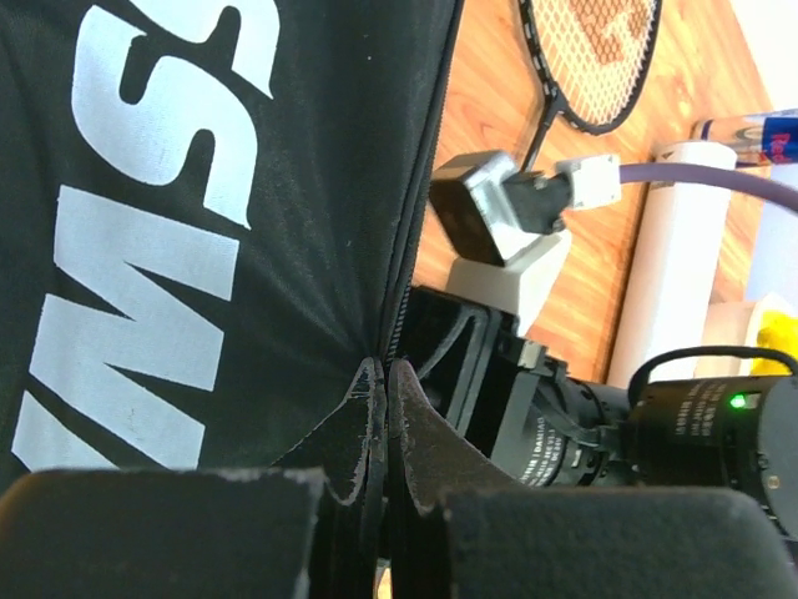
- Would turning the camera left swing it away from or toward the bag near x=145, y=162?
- Toward
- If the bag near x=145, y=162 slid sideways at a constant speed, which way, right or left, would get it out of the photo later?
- Right
